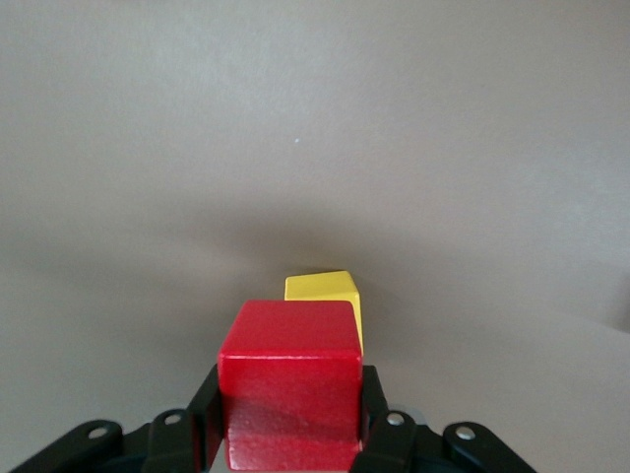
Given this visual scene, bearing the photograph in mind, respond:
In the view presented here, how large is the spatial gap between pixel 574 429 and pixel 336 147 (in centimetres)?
33.9

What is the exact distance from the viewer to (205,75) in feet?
0.856

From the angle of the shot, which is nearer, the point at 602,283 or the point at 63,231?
the point at 63,231

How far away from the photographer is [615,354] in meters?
0.337

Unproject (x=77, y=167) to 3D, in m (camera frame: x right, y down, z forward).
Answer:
(-0.171, -0.052, 0.268)

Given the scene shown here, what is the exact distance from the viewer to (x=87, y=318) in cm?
29.3

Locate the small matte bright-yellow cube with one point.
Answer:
(325, 297)

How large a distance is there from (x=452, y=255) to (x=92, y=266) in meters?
0.278

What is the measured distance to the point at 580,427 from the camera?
35.2 centimetres

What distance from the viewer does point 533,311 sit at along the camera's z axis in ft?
1.053

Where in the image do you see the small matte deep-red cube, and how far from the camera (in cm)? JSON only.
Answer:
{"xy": [290, 380], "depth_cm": 13.3}

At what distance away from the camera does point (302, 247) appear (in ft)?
0.963

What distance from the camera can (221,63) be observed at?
0.260m

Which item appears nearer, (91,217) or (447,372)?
(91,217)

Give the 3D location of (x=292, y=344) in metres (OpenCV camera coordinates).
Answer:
(-0.009, 0.037, 0.138)

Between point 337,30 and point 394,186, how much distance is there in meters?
0.116

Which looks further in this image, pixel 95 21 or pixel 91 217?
pixel 91 217

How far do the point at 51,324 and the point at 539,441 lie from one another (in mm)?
434

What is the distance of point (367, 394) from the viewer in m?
0.132
